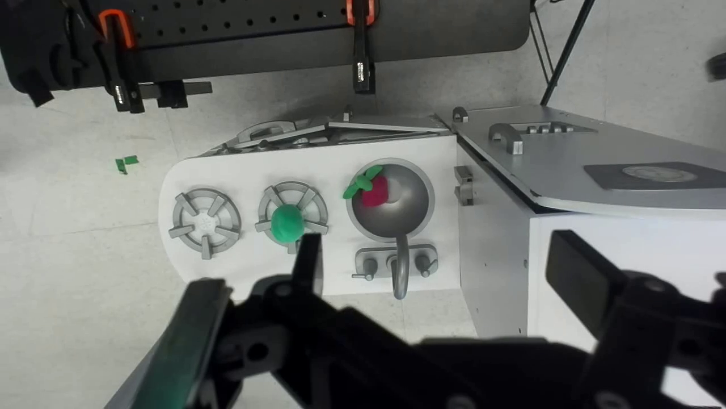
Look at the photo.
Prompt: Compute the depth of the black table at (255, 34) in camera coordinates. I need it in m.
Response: I'd estimate 0.529 metres.

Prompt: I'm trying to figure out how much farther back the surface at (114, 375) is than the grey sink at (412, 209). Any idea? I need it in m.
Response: 0.802 metres, approximately.

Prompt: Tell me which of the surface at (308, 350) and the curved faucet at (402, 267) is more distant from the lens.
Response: That would be the curved faucet at (402, 267).

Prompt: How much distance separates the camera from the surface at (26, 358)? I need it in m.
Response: 1.559 metres.

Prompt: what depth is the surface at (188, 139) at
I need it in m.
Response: 1.262 metres, roughly.

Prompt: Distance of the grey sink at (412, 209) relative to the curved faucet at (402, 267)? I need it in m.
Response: 0.178 metres

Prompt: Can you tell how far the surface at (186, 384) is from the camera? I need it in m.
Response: I'd estimate 0.081 metres.

